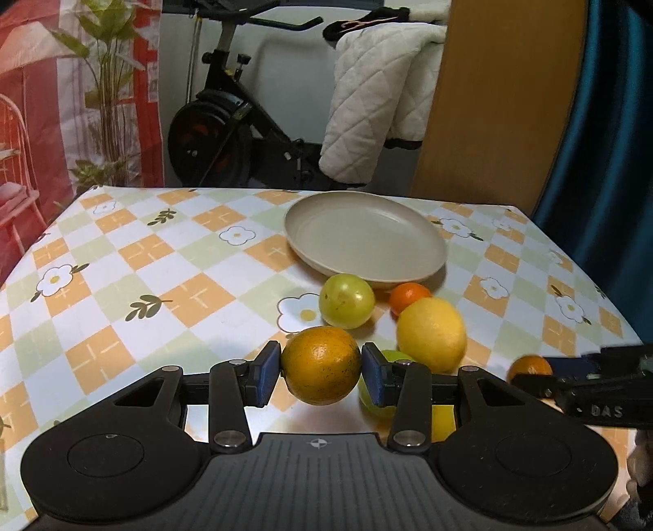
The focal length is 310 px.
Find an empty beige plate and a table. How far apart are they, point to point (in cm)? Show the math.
Empty beige plate: pixel (363, 232), depth ≈ 38.2 cm
Table: pixel (162, 286), depth ≈ 27.7 cm
Offset in the image plane ≈ 22.2 cm
Depth offset = 38.2 - 27.7 = 10.5 cm
Distance = √(offset in the image plane² + depth offset²) = √(22.2² + 10.5²) = 24.6 cm
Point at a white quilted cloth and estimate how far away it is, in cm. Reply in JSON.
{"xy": [374, 101], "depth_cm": 68.5}
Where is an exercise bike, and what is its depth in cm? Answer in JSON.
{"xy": [227, 138], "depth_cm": 106.7}
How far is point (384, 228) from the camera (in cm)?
39.4
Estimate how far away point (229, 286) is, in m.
0.289
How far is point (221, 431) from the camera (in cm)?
6.3
